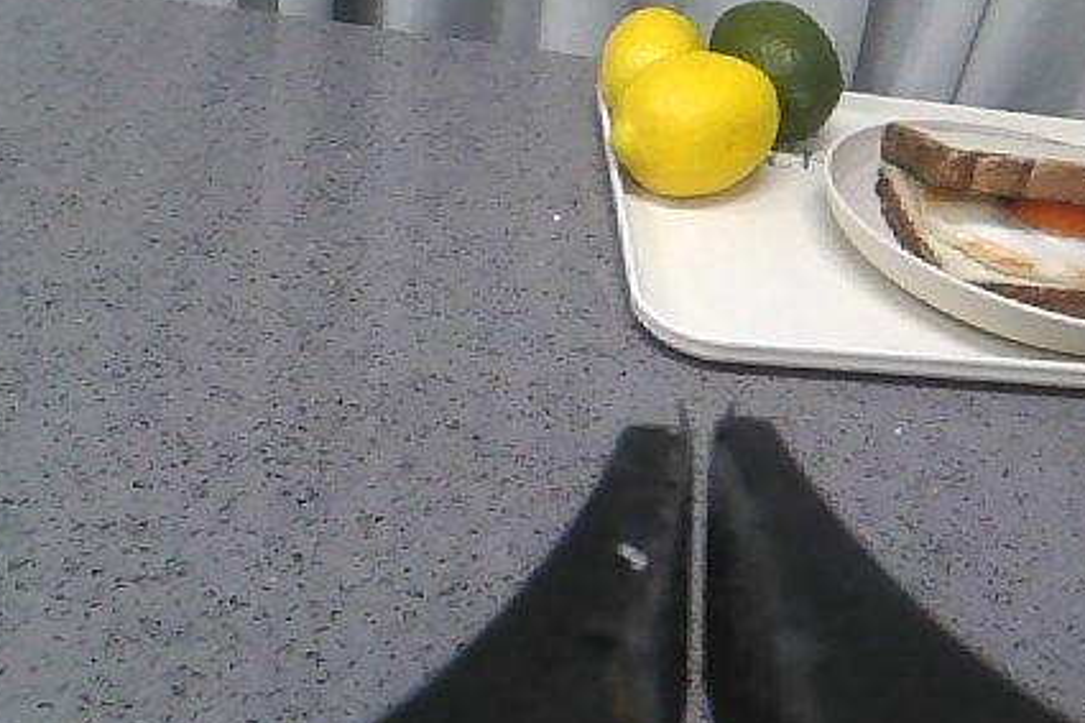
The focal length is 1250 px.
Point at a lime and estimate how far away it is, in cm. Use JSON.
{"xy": [777, 37], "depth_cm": 61.3}
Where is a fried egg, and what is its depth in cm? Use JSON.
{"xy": [1078, 249], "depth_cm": 53.0}
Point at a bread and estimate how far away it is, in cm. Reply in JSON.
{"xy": [963, 159], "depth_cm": 51.9}
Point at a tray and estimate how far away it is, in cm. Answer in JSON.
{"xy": [749, 279], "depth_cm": 51.1}
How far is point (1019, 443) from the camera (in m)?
0.445
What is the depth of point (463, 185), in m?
0.546
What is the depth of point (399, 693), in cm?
30.2
